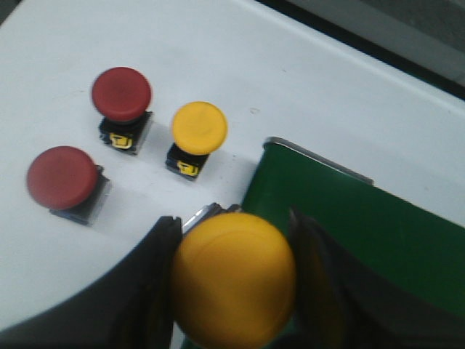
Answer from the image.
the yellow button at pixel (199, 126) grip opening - 3.7 centimetres
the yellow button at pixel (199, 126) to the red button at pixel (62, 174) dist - 8.8 centimetres
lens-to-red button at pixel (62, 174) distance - 21.2 centimetres
